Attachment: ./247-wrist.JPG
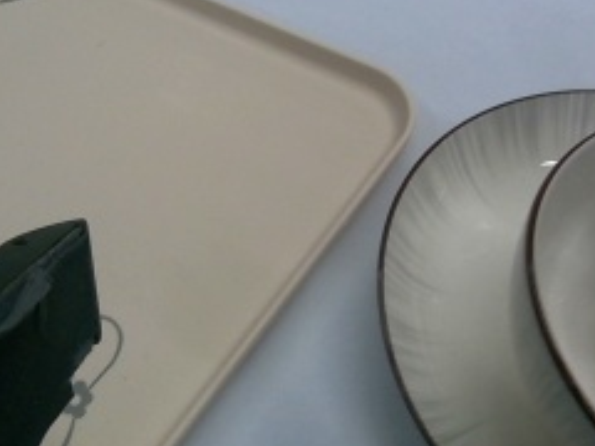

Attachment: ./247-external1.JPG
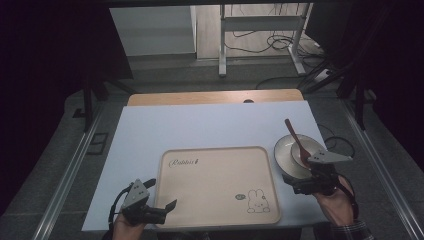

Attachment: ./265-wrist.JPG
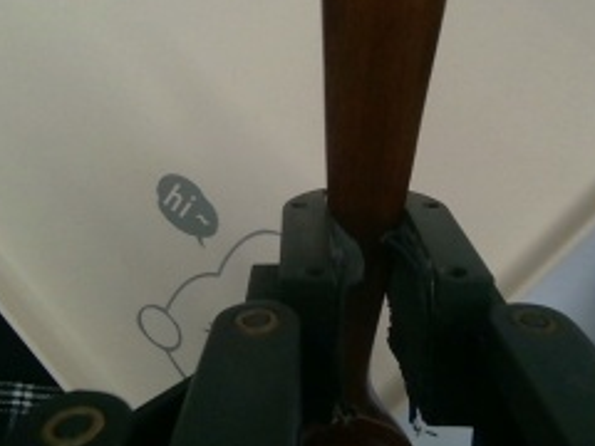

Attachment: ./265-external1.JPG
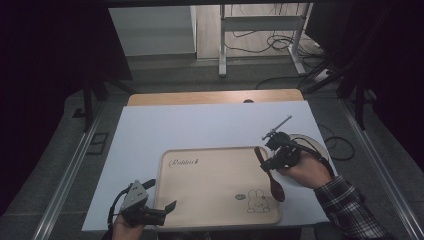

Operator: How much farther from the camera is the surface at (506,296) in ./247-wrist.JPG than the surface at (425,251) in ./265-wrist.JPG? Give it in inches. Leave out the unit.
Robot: 4.3
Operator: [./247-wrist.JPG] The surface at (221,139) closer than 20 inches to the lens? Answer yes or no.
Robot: Yes
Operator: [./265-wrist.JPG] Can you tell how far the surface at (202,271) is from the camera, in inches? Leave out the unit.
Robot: 8.8
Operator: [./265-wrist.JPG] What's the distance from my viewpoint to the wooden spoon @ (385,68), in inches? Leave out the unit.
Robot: 2.9
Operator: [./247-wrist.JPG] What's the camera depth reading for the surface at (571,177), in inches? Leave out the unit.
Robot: 5.7
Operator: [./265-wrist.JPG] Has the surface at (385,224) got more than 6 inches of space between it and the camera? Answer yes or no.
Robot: No
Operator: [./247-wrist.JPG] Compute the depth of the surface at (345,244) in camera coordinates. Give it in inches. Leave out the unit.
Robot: 8.5
